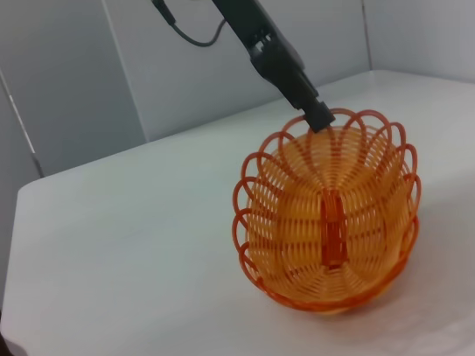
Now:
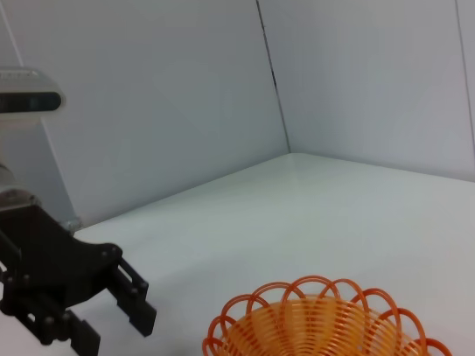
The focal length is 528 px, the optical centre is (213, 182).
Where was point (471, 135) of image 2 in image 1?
out of view
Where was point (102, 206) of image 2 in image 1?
[169, 120]
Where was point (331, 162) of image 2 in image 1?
[416, 79]
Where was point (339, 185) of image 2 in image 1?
[427, 102]
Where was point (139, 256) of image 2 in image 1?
[207, 169]
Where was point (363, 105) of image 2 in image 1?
[461, 12]
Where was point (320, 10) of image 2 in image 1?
out of view
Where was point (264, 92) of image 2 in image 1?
[345, 0]
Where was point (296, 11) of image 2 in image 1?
out of view
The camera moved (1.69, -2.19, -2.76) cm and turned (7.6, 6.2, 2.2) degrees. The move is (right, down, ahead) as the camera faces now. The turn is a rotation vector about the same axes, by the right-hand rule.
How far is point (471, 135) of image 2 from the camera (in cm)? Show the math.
Same point in image 1: out of view, so can't triangulate
Depth by eye ~ 59.2 cm
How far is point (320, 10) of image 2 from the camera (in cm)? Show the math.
Same point in image 1: out of view, so can't triangulate
Depth by eye ~ 76.1 cm
